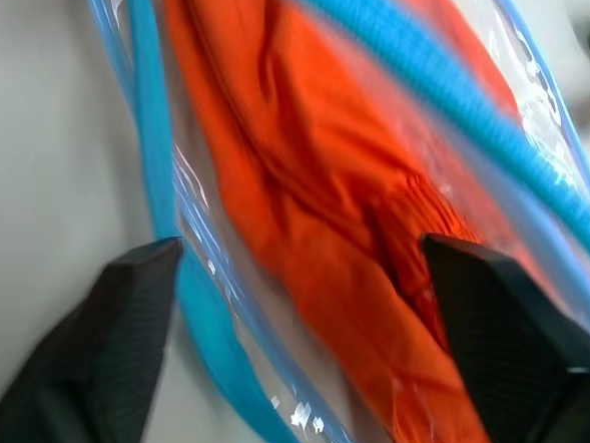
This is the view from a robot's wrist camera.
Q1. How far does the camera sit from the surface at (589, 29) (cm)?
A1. Roughly 43.5 cm from the viewpoint.

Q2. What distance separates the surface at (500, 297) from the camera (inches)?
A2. It's about 2.7 in away.

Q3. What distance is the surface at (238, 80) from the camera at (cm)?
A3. Approximately 11.9 cm.

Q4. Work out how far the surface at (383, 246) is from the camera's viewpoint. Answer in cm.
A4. About 12.2 cm from the camera.

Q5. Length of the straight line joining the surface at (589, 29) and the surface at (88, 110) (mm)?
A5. Around 528 mm, point to point.

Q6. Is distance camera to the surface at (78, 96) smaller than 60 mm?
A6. no

